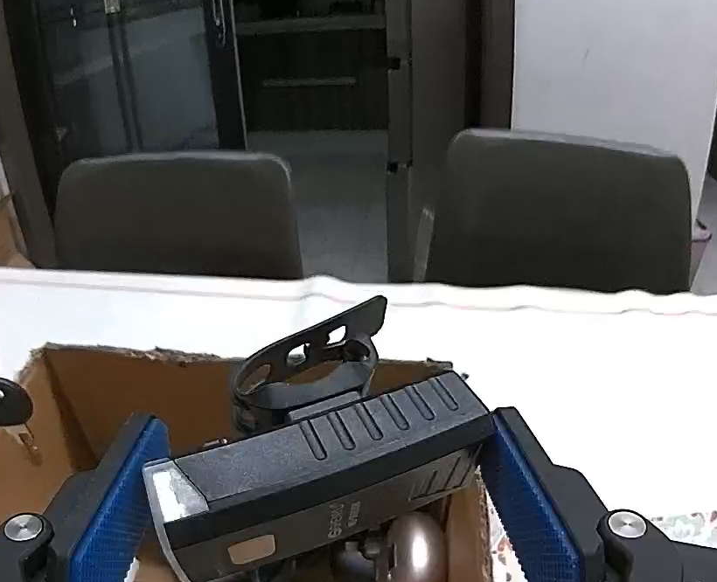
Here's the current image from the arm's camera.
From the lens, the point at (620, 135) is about 48.5 in away.
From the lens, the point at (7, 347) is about 19.6 in away.
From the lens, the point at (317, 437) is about 3.9 in away.
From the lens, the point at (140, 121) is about 57.9 in away.
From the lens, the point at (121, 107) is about 56.9 in away.
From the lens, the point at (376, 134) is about 127.9 in away.
